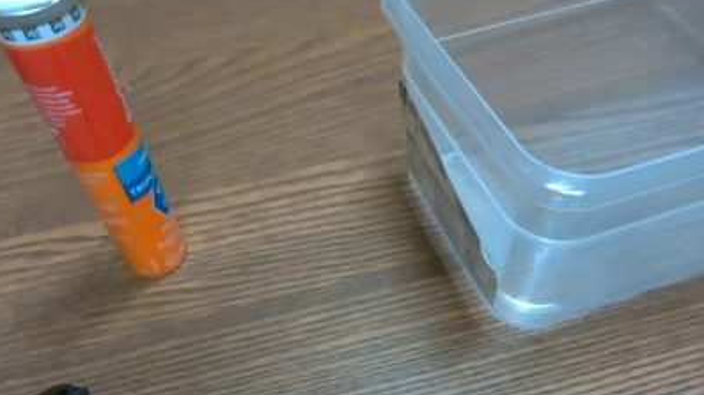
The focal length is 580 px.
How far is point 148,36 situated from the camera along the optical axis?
39.4cm

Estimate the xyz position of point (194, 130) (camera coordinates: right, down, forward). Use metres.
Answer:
(-0.088, -0.038, 0.328)

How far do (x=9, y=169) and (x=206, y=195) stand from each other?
0.374 ft

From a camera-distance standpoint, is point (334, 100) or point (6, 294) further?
point (334, 100)

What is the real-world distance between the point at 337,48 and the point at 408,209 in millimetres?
143

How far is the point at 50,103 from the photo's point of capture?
18.5cm

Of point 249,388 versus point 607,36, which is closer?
point 249,388

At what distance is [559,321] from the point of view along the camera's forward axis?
0.778ft

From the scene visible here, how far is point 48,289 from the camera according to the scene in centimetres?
26.0

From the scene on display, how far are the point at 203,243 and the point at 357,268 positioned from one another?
7.5 cm

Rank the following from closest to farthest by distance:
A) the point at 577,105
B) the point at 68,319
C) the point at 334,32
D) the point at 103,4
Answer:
the point at 68,319 → the point at 577,105 → the point at 334,32 → the point at 103,4

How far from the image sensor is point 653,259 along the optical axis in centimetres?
22.3

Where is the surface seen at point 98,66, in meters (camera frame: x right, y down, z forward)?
(-0.080, -0.041, 0.185)

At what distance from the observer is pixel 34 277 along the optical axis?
26.5 cm

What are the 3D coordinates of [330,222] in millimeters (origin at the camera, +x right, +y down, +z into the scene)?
(-10, 12, 279)

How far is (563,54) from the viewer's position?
32.7cm

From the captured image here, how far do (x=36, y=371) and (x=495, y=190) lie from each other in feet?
0.64

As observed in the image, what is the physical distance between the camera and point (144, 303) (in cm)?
25.2

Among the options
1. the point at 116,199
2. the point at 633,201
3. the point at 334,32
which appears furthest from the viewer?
the point at 334,32

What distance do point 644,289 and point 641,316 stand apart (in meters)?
0.01

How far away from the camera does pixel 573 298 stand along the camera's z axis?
0.23m

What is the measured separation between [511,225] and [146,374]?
154mm

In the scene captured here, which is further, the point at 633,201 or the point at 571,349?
the point at 571,349
